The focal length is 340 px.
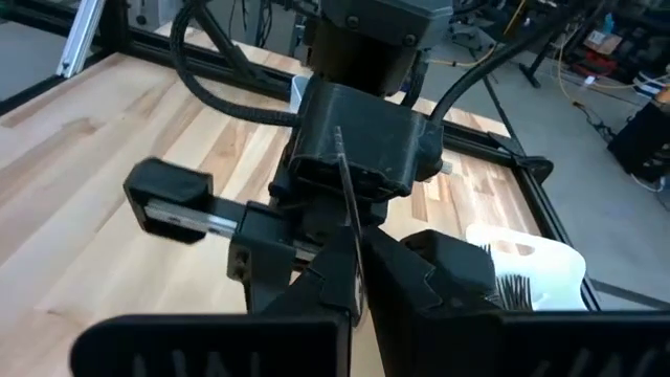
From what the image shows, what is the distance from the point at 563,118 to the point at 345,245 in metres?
4.09

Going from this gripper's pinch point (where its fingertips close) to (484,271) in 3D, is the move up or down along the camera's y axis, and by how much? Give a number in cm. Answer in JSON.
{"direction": "down", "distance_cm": 2.3}

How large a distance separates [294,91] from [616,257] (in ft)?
7.35

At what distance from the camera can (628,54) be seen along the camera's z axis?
164.37 inches

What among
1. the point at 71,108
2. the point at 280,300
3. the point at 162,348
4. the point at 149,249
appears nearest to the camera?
the point at 162,348

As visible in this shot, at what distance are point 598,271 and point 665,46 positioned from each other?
395.6 centimetres

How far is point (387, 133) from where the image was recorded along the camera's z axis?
0.13 metres

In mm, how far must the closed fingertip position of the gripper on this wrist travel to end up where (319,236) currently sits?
63

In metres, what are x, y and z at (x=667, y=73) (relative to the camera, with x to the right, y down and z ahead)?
(4.066, -1.355, 4.098)

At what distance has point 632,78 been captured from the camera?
4.25 m

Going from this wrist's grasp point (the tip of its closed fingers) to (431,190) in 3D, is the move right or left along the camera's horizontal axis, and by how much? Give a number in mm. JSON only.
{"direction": "right", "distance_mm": 139}

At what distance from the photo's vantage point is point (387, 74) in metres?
0.18

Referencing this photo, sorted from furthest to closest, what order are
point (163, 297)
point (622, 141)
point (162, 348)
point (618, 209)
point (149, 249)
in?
1. point (622, 141)
2. point (618, 209)
3. point (149, 249)
4. point (163, 297)
5. point (162, 348)

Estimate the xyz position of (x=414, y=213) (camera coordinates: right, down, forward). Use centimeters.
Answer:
(11.1, 3.7, 46.4)

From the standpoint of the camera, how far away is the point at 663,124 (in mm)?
2664

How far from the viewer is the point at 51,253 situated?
29.7 centimetres

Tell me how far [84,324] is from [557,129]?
3.72 meters

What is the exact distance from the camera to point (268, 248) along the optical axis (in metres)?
0.15

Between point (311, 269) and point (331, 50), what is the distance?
0.13 meters

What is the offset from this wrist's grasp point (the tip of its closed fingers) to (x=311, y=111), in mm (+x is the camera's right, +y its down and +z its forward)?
(-19, -48, 26)

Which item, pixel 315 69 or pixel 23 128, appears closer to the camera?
pixel 315 69

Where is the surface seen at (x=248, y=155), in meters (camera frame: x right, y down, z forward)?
(-0.114, -0.041, 0.464)

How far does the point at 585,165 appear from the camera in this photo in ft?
8.90

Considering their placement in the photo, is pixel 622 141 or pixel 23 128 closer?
pixel 23 128

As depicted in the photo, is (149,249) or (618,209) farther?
(618,209)

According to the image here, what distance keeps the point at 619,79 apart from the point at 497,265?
17.836 ft

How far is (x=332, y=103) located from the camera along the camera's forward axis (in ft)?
0.43
